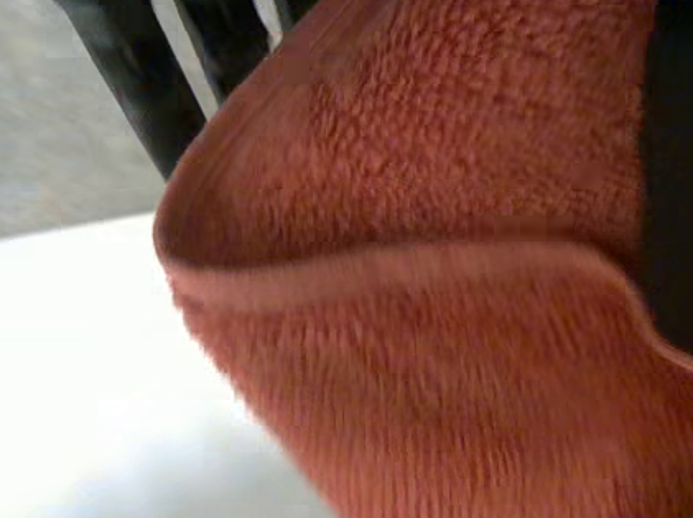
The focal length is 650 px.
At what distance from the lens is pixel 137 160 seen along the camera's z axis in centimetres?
59.7

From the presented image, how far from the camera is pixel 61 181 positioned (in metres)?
0.57

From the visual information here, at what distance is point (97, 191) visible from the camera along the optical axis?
0.59m

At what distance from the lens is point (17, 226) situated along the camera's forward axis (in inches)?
22.21

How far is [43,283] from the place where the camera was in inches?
17.06

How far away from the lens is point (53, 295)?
16.24 inches
